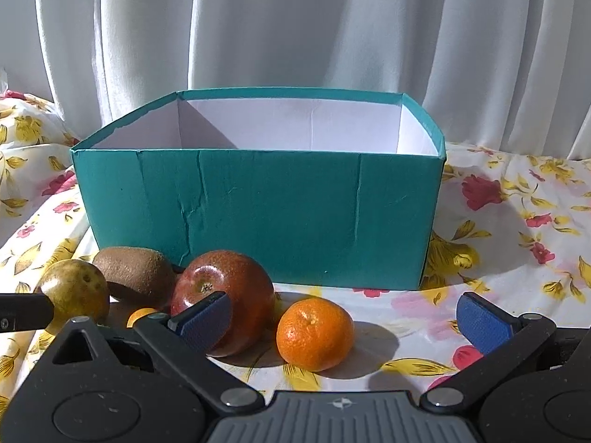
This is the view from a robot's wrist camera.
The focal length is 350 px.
The mandarin @ 314,329 is approximately 4.4cm in width.
A string stretched from the apple @ 231,272 to the mandarin @ 314,329 would measure 5.7cm.
